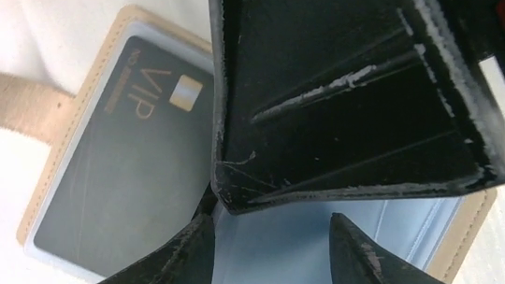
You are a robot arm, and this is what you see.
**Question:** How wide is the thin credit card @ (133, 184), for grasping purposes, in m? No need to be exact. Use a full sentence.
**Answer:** A gripper closing on the thin credit card @ (133, 184) needs an opening of about 0.05 m.

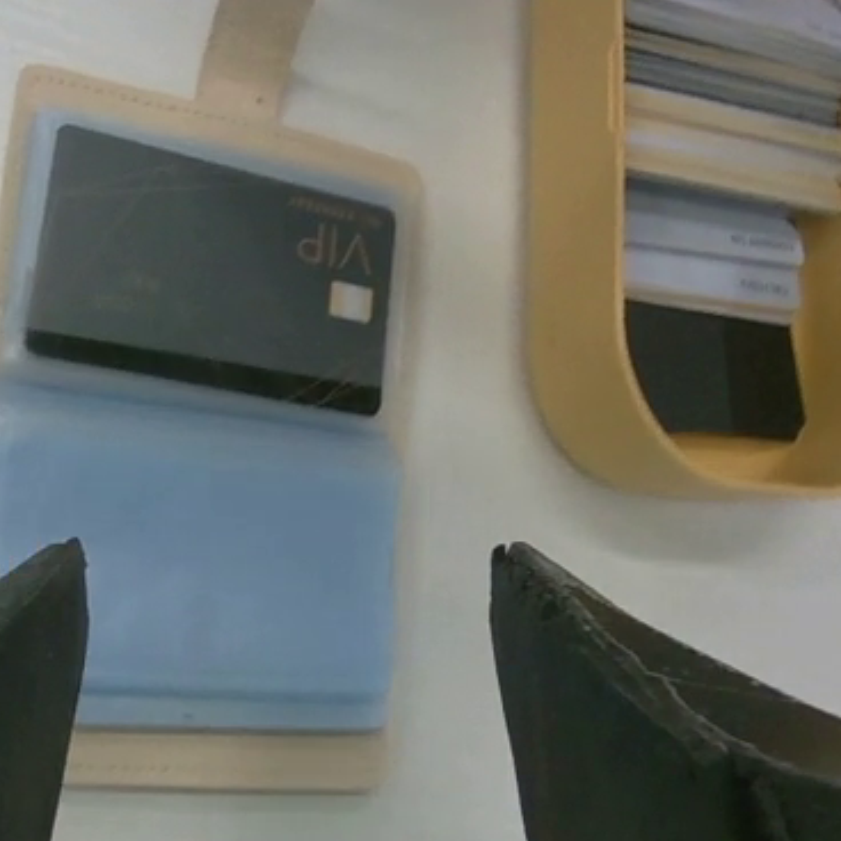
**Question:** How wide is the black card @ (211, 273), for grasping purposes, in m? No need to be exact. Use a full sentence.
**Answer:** A gripper closing on the black card @ (211, 273) needs an opening of about 0.05 m.

